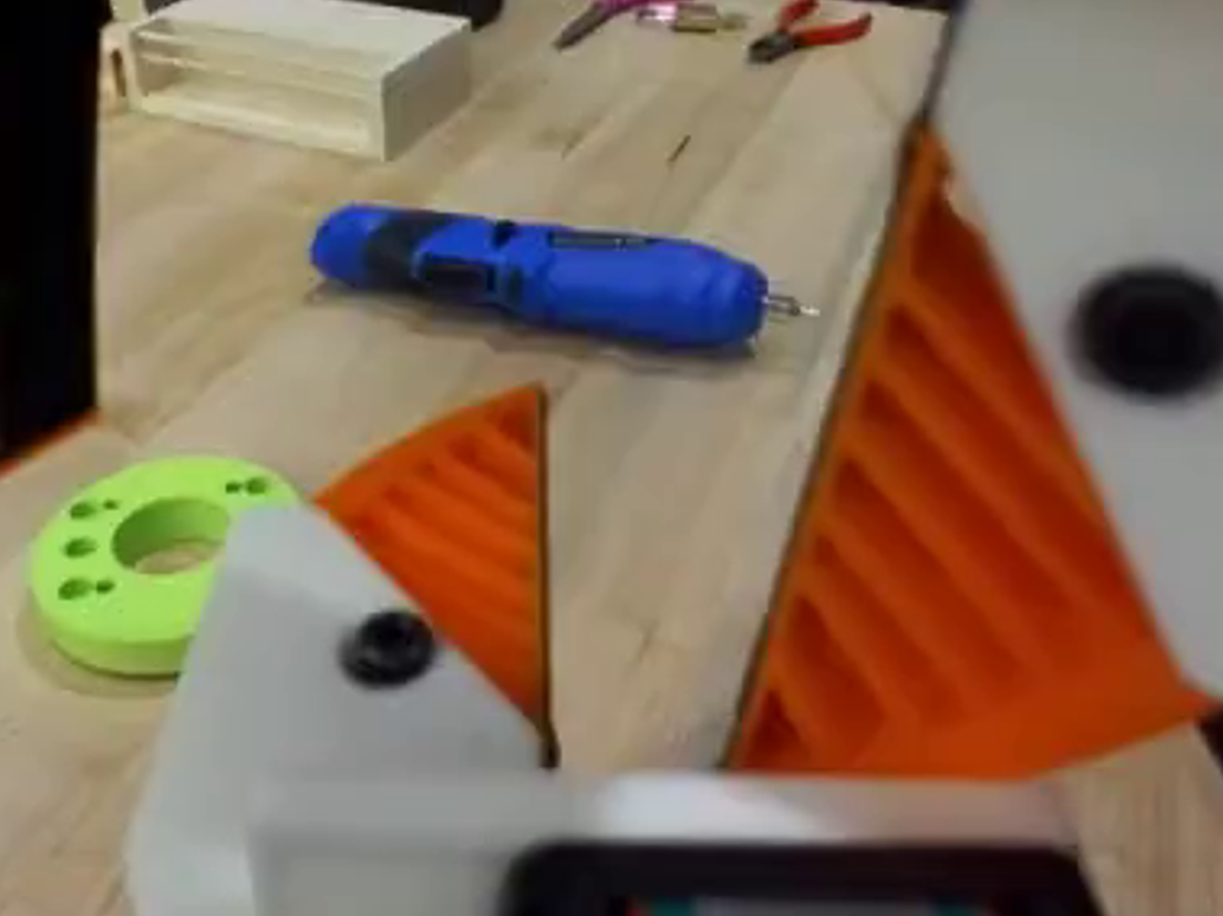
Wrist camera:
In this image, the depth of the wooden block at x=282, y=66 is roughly 70 cm.
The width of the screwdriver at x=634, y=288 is 4 cm.
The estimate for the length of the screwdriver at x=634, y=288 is 23 cm.
